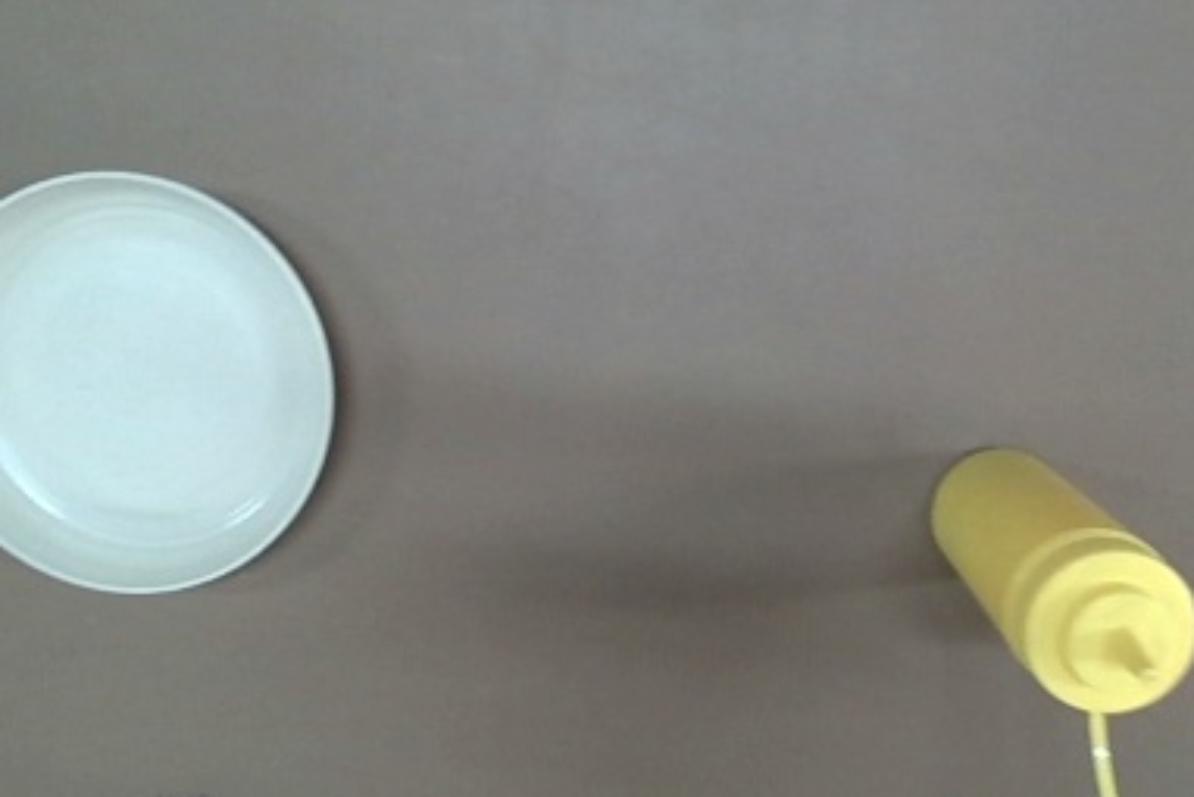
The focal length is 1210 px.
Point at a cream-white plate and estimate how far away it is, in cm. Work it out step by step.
Pixel: (126, 385)
Edges: (121, 173), (121, 592)
Size in pixels = 592 − 173 = 419 px
True size ≈ 20.1 cm
Depth = focal length × true size ÷ size in pixels = 1210 × 20.1 ÷ 419 = 58.0 cm
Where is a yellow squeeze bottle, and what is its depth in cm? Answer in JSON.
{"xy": [1092, 611], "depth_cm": 41.9}
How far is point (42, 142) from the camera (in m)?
0.57
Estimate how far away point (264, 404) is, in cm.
58.0
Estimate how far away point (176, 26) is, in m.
0.56
